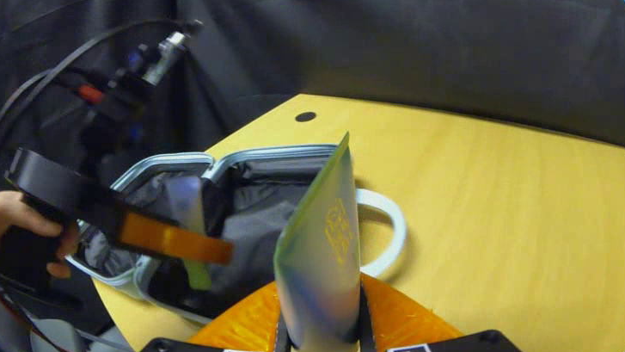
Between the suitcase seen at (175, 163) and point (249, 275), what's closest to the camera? Point (249, 275).
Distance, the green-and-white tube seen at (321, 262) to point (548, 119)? 64.2 cm.
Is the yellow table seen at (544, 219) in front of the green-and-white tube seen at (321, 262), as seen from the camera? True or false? False.
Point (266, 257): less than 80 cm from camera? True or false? True.
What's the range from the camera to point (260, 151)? 47.4 cm.
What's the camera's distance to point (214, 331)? 8.6 cm.
